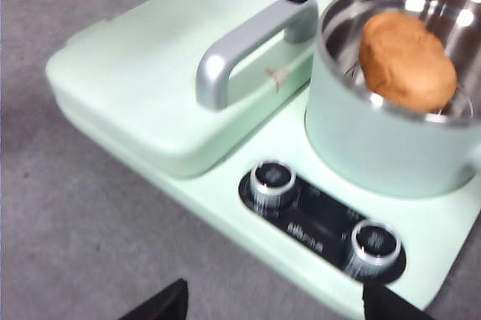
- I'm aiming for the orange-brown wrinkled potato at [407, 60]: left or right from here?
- Right.
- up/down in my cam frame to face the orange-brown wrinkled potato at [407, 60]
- Up.
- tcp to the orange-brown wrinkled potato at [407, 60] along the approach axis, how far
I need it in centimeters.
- 17.9 cm.
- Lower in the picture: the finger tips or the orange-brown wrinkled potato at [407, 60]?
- The finger tips.
